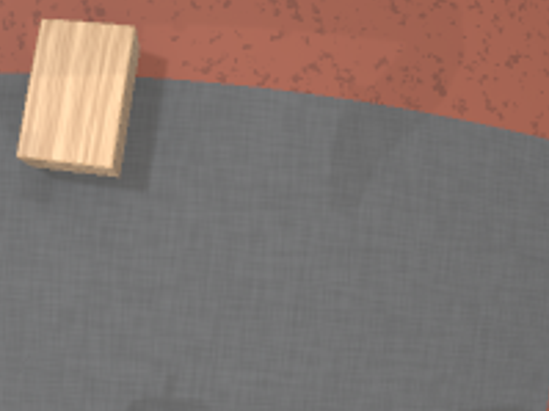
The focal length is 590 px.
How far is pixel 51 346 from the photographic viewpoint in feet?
0.776

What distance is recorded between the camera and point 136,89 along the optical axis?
0.251m

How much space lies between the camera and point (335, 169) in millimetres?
262

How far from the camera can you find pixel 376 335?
0.260 meters

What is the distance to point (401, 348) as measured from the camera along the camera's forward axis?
0.858 feet

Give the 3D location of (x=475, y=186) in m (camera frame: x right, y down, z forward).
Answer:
(0.096, -0.012, 0.273)

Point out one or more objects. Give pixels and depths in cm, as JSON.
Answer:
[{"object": "block", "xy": [78, 97], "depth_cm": 21.8}]

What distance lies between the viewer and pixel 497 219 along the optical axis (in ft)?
0.899

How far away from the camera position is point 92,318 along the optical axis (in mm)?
240

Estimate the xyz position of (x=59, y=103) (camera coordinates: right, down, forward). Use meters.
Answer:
(-0.081, -0.041, 0.217)

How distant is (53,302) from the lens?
0.782ft
